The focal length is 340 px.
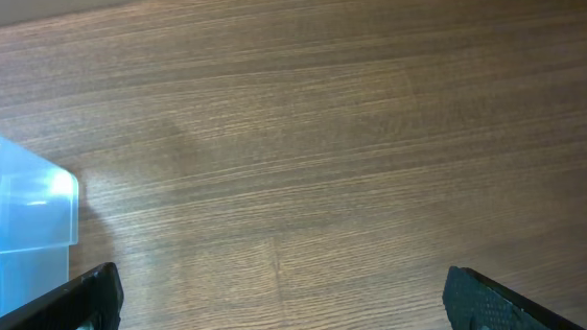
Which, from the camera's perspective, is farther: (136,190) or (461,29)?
(461,29)

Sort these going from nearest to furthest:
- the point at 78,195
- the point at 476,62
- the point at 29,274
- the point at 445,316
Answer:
1. the point at 29,274
2. the point at 445,316
3. the point at 78,195
4. the point at 476,62

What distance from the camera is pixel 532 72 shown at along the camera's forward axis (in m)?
0.359

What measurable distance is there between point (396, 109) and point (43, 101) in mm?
365

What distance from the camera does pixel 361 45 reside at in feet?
1.200

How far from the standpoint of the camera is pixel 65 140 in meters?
0.335

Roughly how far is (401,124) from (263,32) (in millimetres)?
179

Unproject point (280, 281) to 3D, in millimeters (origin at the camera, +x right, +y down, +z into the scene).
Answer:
(-12, 103, 304)

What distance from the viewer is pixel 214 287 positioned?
0.990 feet

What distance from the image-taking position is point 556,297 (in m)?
0.302

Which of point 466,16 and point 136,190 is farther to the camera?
point 466,16

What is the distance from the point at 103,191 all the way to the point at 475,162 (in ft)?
1.188

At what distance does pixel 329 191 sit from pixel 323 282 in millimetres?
82

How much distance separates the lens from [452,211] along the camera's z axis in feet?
1.052

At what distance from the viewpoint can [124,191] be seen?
32.3 centimetres

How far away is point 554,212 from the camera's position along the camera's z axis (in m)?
0.321

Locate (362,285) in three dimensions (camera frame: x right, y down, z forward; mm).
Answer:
(62, 107, 303)

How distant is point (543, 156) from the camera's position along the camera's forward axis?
33.5 cm

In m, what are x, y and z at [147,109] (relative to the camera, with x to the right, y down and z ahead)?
(-0.150, -0.057, 0.344)

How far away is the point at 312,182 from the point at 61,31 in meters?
0.323

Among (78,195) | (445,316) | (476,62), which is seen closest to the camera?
(445,316)

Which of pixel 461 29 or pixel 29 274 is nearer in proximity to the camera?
pixel 29 274

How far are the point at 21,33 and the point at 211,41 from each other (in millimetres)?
212
